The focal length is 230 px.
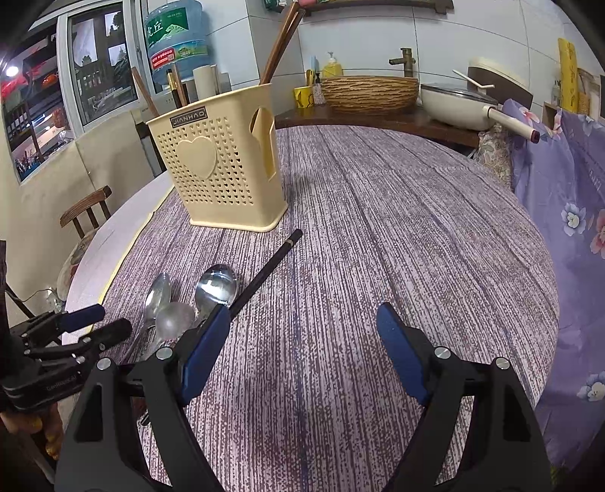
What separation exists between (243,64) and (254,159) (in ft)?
2.805

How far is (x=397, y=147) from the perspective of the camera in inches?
16.81

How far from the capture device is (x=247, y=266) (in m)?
0.225

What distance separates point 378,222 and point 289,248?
10.2cm

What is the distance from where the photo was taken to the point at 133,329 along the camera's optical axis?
175mm

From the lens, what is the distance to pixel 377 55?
0.789 m

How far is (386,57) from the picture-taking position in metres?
0.779

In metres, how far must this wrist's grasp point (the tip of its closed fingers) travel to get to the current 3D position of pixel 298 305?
0.056

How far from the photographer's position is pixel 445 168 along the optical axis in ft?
1.099

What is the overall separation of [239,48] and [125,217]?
2.648 ft

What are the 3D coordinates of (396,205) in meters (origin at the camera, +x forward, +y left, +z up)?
(0.270, -0.115, 0.048)

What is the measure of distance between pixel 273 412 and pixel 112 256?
0.330 m

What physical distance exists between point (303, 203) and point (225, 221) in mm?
102

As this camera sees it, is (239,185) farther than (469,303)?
Yes

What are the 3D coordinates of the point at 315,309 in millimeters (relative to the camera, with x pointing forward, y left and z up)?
(179, -10, -52)

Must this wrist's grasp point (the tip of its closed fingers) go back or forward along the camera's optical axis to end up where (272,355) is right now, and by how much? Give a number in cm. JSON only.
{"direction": "forward", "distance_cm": 2.3}

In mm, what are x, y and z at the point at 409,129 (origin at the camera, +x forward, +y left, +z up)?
(599, -326, 353)

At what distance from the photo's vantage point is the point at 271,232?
262 mm

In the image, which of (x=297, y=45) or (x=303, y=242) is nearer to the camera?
(x=303, y=242)

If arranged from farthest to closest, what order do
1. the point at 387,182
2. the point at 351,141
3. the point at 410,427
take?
the point at 351,141 > the point at 387,182 > the point at 410,427

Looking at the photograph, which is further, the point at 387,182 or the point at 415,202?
the point at 387,182

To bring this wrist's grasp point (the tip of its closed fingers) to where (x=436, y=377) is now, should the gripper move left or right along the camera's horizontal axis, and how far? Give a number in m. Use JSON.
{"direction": "right", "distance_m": 0.046}

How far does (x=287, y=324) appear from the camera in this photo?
6.74 inches

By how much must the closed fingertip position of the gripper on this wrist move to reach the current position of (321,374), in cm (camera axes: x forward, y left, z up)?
(0.8, -1.1, -5.1)

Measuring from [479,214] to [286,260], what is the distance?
9.87 inches

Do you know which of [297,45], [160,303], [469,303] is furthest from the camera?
[297,45]

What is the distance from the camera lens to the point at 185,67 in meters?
0.629
